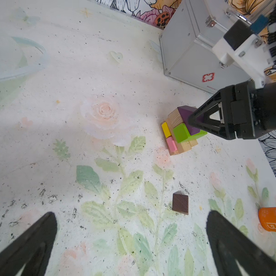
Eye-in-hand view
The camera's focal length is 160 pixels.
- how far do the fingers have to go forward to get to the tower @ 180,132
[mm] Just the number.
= 207
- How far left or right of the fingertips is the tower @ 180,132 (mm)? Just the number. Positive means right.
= 95
